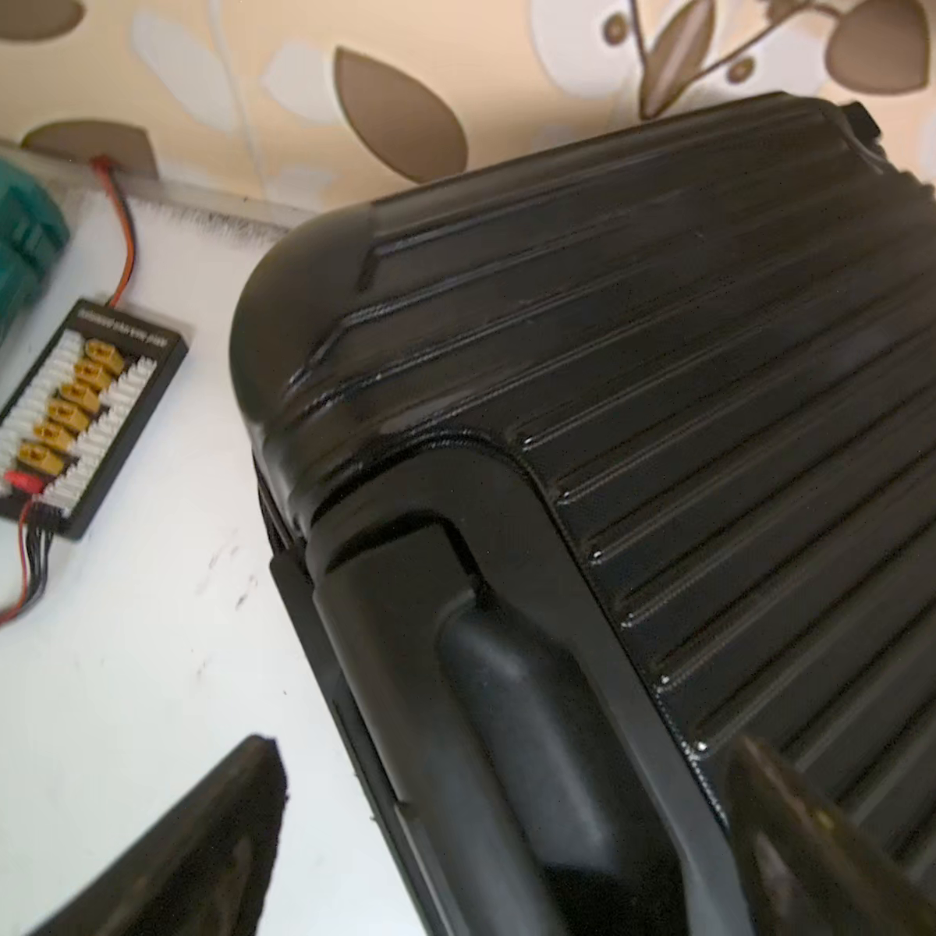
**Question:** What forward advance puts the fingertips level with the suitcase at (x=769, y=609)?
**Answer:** 65 mm

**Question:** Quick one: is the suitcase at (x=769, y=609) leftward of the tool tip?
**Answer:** no

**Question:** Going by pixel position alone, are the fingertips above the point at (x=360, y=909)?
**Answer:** yes

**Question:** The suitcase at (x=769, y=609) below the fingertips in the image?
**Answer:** no

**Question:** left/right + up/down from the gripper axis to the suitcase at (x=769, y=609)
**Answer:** right 84 mm and down 24 mm

